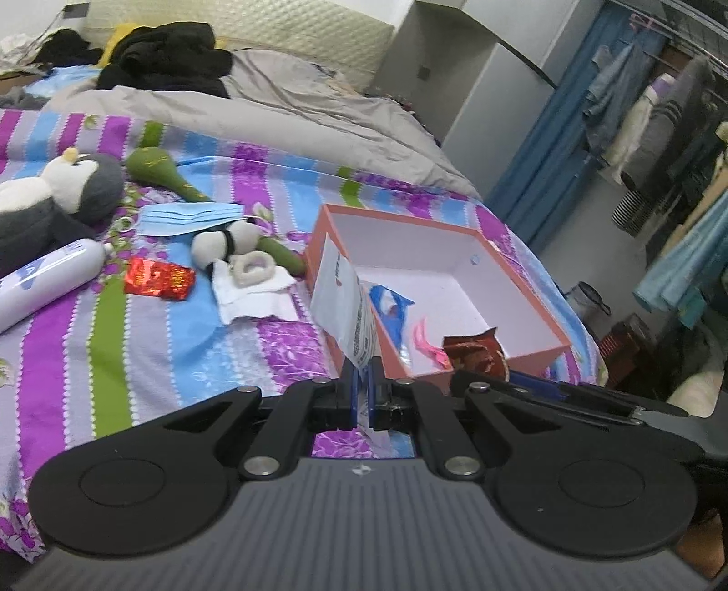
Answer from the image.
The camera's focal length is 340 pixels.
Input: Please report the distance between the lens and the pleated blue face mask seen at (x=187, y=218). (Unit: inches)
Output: 19.7 inches.
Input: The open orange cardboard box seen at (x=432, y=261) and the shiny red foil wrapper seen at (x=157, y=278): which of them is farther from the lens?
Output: The open orange cardboard box.
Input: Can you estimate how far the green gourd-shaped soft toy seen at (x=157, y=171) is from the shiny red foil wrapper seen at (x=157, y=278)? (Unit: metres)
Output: 0.273 metres.
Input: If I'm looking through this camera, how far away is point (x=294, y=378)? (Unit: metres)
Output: 0.393 metres.
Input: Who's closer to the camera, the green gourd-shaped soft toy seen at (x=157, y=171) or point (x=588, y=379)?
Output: The green gourd-shaped soft toy seen at (x=157, y=171).
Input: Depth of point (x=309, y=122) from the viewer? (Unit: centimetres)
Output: 82.6 centimetres.
